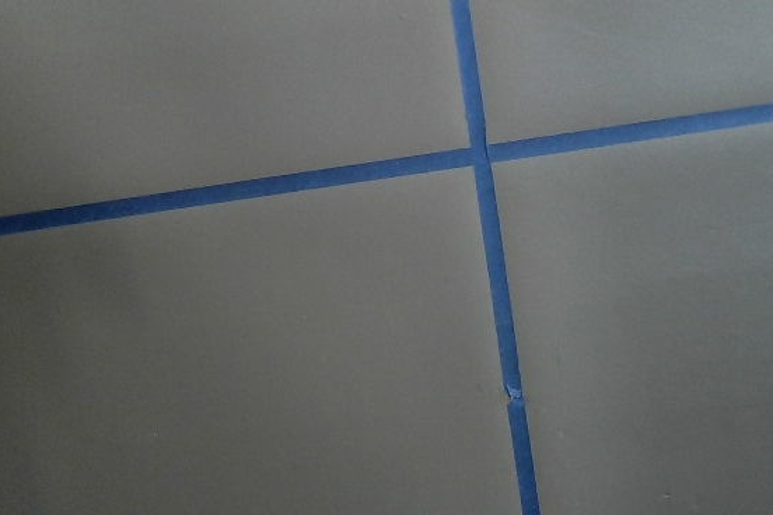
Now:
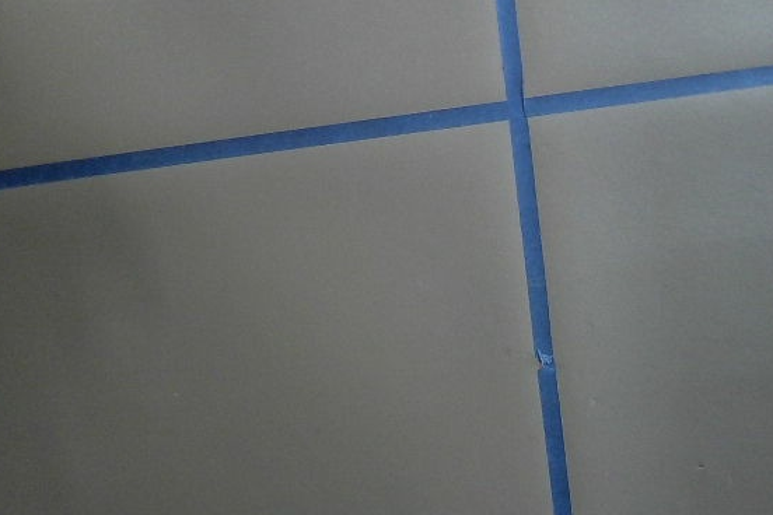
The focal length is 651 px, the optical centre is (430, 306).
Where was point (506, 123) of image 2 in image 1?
[470, 169]
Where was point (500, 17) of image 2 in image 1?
[463, 69]
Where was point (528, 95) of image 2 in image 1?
[491, 142]
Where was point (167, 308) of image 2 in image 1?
[147, 351]
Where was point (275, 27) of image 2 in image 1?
[248, 81]
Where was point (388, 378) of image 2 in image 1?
[362, 415]
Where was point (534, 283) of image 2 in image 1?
[501, 320]
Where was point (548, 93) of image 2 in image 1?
[510, 139]
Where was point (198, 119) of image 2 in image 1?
[175, 169]
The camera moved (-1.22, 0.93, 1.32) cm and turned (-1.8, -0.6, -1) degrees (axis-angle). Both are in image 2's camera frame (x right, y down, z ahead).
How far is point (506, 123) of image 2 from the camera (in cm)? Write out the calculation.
Match in image 1: (470, 169)
Lens distortion: small
With the camera's turn undone = (470, 169) rotated by (1.8, 0.6, 1) degrees = (480, 148)
Parallax in x = 480 − 506 = -26 px
Pixels from centre = 480 − 430 = 50 px
Depth = (focal length × move right − pixels from centre × move ahead) ÷ parallax = (651 × (-1.22) − 50 × 1.32) ÷ (-26) = (-794.22 − 66) ÷ (-26) = -860.22 ÷ (-26) = 33.1 cm
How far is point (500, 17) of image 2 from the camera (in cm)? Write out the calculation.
Match in image 1: (463, 69)
Lens distortion: small
With the camera's turn undone = (463, 69) rotated by (1.8, 0.6, 1) degrees = (475, 46)
Parallax in y = 46 − 17 = 29 px
Pixels from centre = 46 − 306 = -260 px
Depth = (focal length × move down − pixels from centre × move ahead) ÷ parallax = (651 × 0.93 − (-260) × 1.32) ÷ 29 = (605.43 − (-343.2)) ÷ 29 = 948.63 ÷ 29 = 32.7 cm
